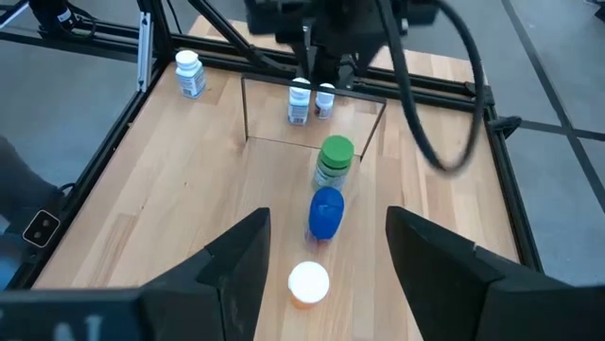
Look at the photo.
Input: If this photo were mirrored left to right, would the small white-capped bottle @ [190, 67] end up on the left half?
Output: No
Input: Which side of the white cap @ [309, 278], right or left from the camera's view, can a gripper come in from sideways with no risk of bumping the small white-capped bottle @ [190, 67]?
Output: Right
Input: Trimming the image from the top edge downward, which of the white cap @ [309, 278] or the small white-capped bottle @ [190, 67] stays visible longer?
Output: The white cap
